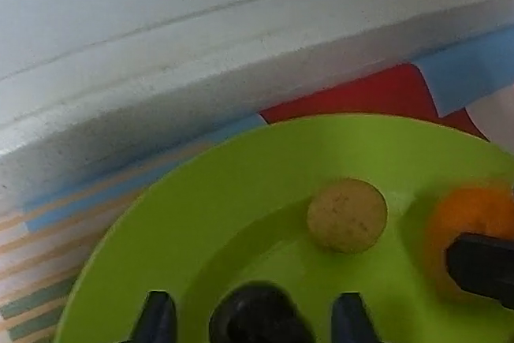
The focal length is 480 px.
To pick up the round tan fruit seen at [346, 216], how wide is it across? (Unit: m) No need to be exact.
=> I'd estimate 0.03 metres.
depth check: the small dark fruit seen at [259, 333] vs the round tan fruit seen at [346, 216], which is farther
=> That would be the round tan fruit.
